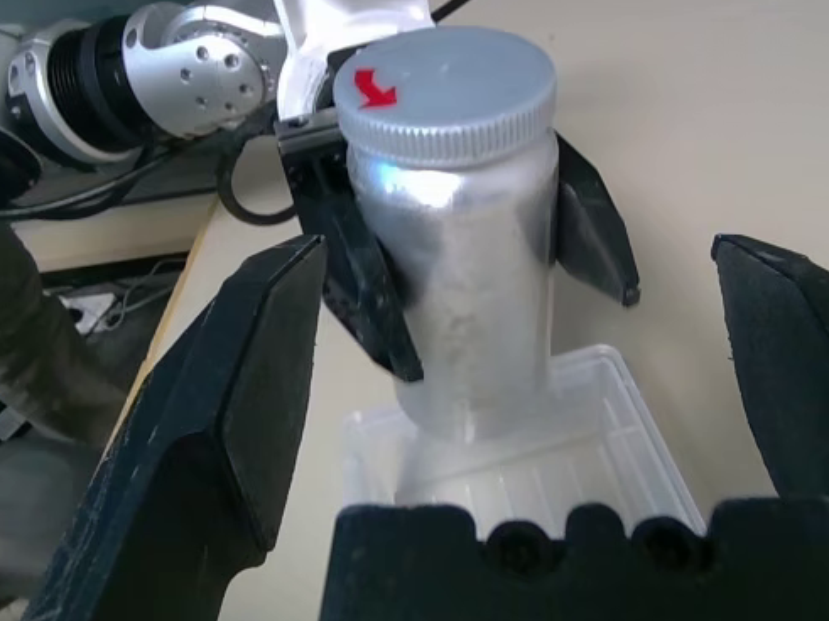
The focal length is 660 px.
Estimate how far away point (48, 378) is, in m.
0.84
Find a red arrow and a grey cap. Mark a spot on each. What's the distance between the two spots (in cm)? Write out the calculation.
Red arrow: at (379, 98), depth ≈ 14.1 cm
Grey cap: at (441, 95), depth ≈ 14.0 cm
Gap across the image ≈ 1.3 cm
Depth gap = 14.1 − 14.0 = 0.1 cm
Total distance = √(gap across the image² + depth gap²) = √(1.3² + 0.1²) = 1.3 cm
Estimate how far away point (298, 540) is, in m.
0.25
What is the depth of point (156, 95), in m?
0.26
